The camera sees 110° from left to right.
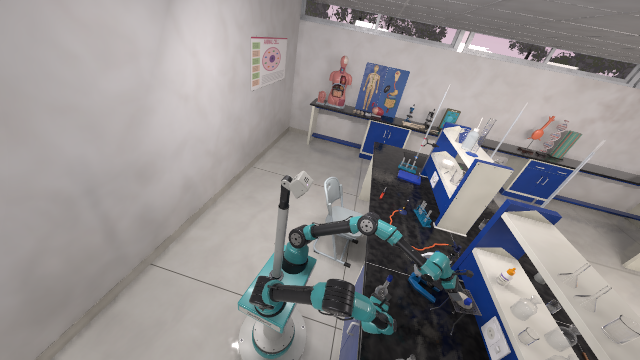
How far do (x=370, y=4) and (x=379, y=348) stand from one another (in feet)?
12.556

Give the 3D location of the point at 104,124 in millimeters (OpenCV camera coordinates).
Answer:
(-1392, -359, 1456)

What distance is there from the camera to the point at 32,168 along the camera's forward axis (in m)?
1.179

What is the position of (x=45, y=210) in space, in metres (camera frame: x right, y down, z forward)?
(-1.558, 0.173, 1.280)

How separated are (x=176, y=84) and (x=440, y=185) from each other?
2.481 metres

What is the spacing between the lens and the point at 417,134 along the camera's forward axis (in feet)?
15.627

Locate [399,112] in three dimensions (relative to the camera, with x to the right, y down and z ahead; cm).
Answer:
(163.0, -138.4, 462.2)

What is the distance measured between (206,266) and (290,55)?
3.801 m

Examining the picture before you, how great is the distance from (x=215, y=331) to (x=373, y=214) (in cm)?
163.5

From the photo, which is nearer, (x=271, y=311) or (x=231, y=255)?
(x=271, y=311)

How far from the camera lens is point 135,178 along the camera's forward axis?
177.7 centimetres

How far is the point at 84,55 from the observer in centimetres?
126.2

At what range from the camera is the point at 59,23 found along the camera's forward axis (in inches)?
44.55

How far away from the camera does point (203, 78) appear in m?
2.201

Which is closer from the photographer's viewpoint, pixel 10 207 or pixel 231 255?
pixel 10 207

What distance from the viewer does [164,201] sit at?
2140mm

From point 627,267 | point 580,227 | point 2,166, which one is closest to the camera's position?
point 2,166

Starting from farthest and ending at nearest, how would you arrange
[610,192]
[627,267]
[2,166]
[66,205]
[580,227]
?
[610,192] > [580,227] > [627,267] > [66,205] > [2,166]

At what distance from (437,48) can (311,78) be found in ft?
7.734

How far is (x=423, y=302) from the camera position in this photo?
134.2 cm

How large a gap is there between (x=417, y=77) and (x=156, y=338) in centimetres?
505.8

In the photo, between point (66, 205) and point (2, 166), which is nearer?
point (2, 166)

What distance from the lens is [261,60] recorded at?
3.207 metres
